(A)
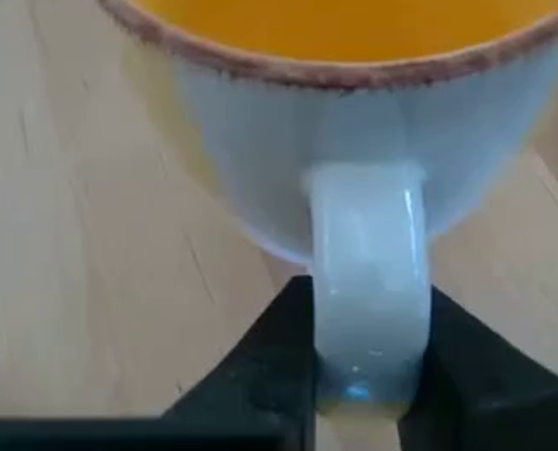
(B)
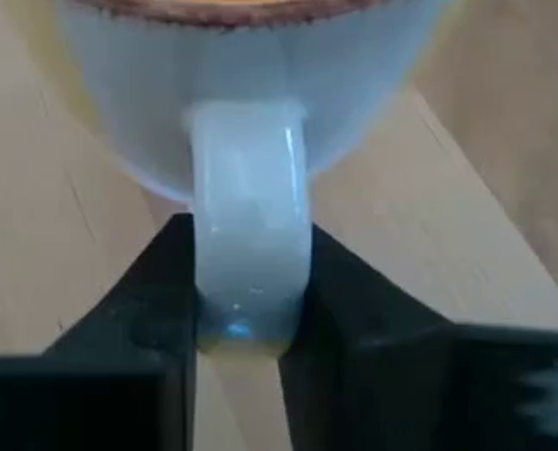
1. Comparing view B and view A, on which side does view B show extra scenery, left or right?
right
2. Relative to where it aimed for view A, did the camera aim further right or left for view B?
right
